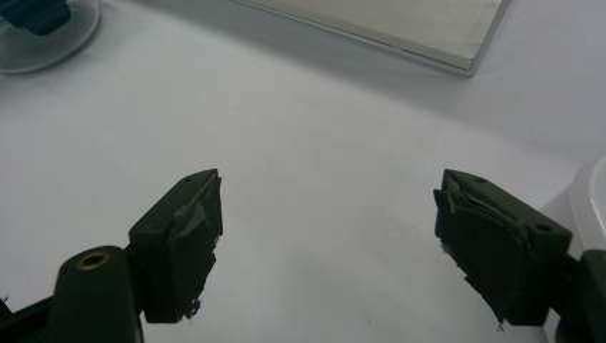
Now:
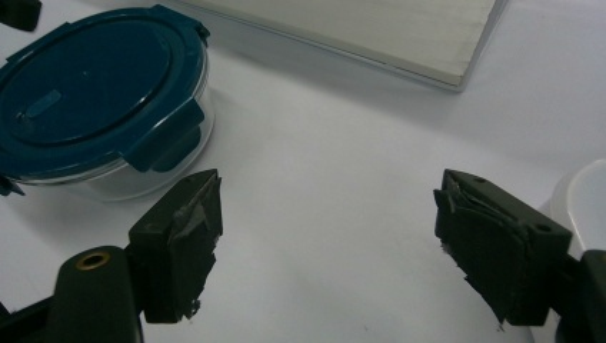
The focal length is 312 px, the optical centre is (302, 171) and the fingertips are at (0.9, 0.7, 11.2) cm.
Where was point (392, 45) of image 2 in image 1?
[400, 26]
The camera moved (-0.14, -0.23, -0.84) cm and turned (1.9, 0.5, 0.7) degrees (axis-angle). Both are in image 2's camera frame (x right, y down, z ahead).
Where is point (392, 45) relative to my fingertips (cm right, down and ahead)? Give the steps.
Same point in image 1: (400, 26)
Lens distortion: small
Corrected for the turn = (400, 26) rotated by (-1.9, -0.5, -0.7) degrees = (394, 38)
Shift in y = 38 - 45 = -7 px, too small to triangulate
Estimated depth ~ 25.7 cm
Right of the camera = (x - centre x) * depth / focal length = (392 - 302) * 25.7 / 312 = 7.4 cm
Down from the camera = (y - centre y) * depth / focal length = (45 - 171) * 25.7 / 312 = -10.4 cm
From the fingertips = (right, down, depth) - fingertips = (7.4, -10.4, 25.7) - (0.9, 0.7, 11.2) = (6.5, -11.1, 14.5) cm
If I closed now, would that point be between the fingertips? no
